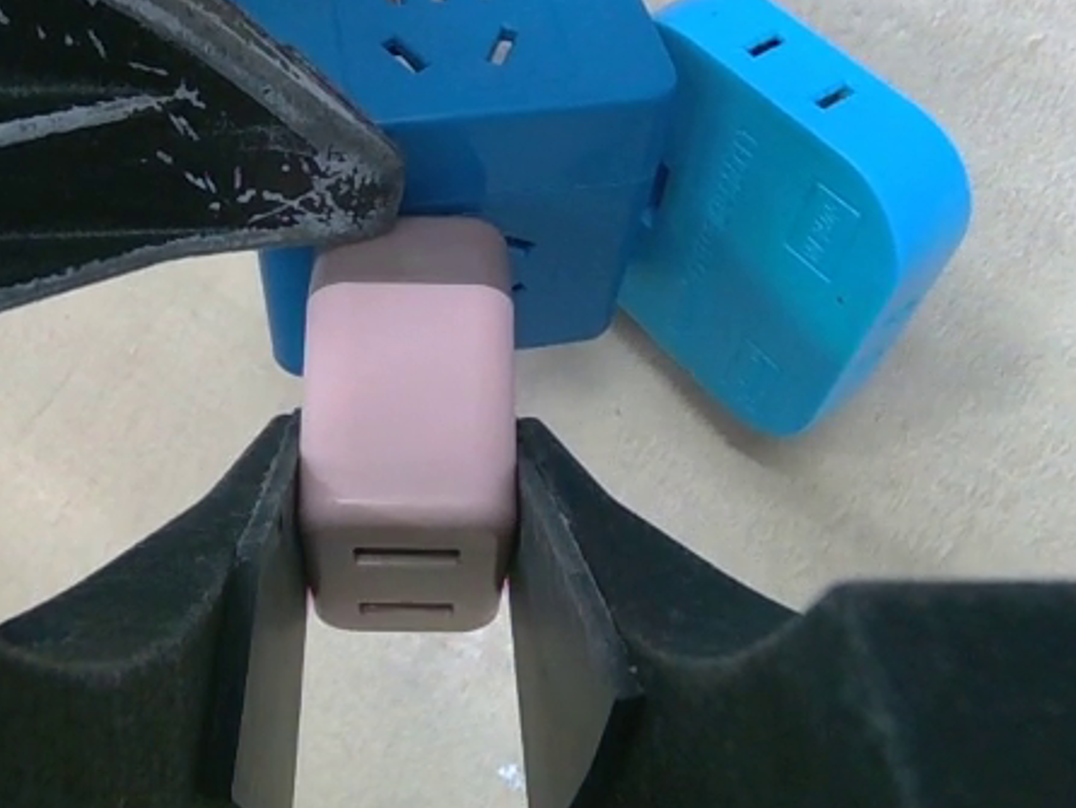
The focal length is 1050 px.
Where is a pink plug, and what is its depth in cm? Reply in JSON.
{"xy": [408, 430], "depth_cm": 12.2}
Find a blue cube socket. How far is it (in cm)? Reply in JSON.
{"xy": [814, 211], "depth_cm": 14.3}
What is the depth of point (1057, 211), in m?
0.18
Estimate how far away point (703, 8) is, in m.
0.15
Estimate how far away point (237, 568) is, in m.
0.09
